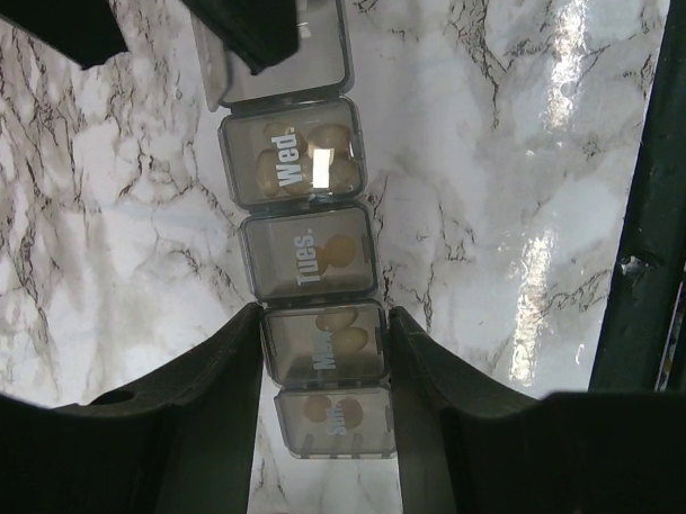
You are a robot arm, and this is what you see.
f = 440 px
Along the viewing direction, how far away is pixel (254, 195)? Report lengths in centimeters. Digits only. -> 12.3
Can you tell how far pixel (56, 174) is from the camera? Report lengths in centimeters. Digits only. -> 24.0
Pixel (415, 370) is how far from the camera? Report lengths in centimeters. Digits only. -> 9.1
